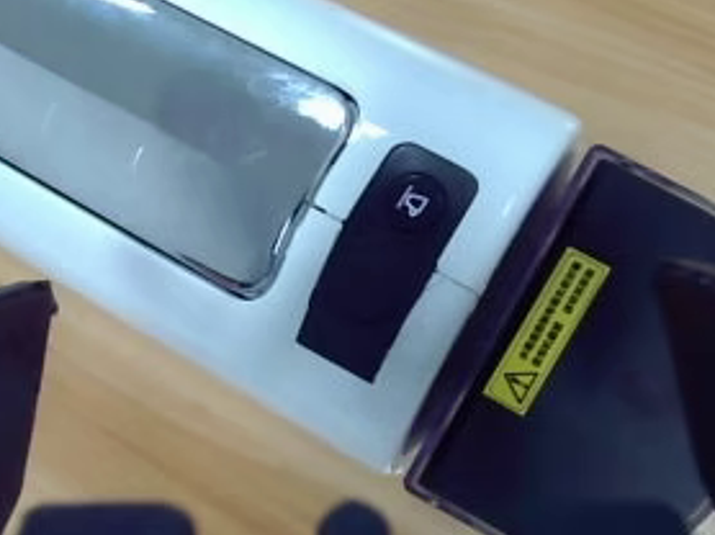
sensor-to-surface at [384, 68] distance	173 mm
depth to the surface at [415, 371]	155 mm
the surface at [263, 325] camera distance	166 mm
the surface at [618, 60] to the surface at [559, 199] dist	198 mm
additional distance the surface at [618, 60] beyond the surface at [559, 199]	167 mm
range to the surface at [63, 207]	180 mm
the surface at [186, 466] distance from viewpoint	392 mm
